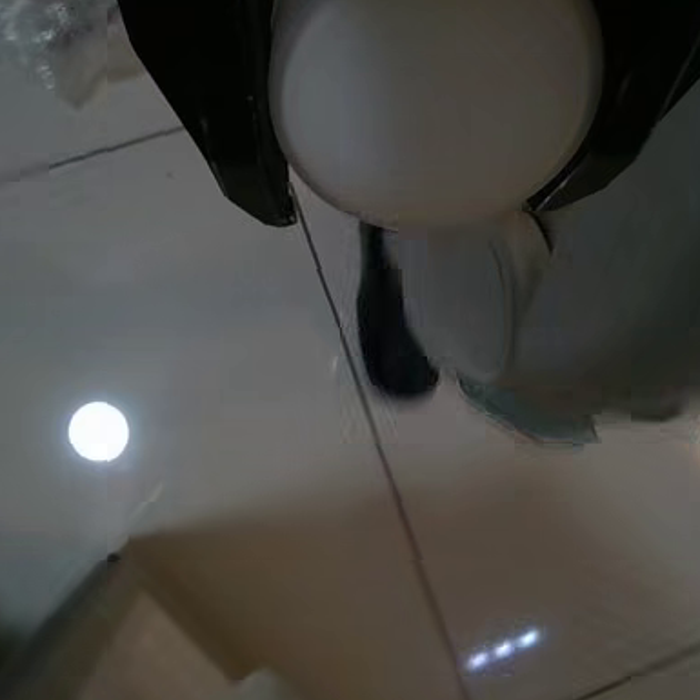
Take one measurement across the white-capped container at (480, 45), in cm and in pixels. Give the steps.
Actual size ~ 3.3 cm
Opposite edges: (273, 45), (600, 45)
Size in pixels = 600 - 273 = 327 px
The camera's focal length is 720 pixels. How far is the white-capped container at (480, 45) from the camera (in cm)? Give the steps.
Distance from the camera = focal length * actual size / size in pixels = 720 * 3.3 / 327 = 7.3 cm
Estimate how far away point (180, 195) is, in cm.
58.9
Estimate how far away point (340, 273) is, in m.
0.608
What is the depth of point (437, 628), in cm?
61.1
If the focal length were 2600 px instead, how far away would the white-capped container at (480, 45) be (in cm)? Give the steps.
Distance from the camera = focal length * actual size / size in pixels = 2600 * 3.3 / 327 = 26.2 cm
